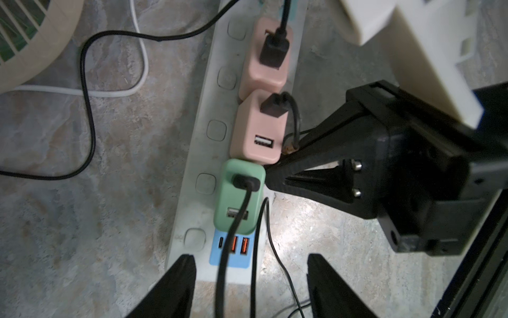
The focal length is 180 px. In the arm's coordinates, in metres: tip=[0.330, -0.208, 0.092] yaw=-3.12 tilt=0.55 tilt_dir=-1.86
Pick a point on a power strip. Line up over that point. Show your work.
Power strip: at (190, 215)
Going straight down, the gripper lands at: (236, 219)
Gap right in the image: about -0.040 m
Gap up in the image: about 0.013 m
Image right, in the arm's axes = (cos(yaw), sin(yaw)) = (cos(-3.12), sin(-3.12)) = (-1.000, -0.022)
Image up, in the arm's axes = (-sin(yaw), cos(yaw)) = (0.022, -1.000)
Move = gap right * image right + gap up * image up = -0.040 * (-1.000, -0.022) + 0.013 * (0.022, -1.000) = (0.040, -0.012) m
Goal = tip + move = (0.330, -0.208) + (0.040, -0.012) = (0.370, -0.220) m
Distance to move = sqrt(0.040^2 + (-0.012)^2) = 0.042 m
Lined up before the move (within 0.02 m)? 0.042 >= 0.02, so no
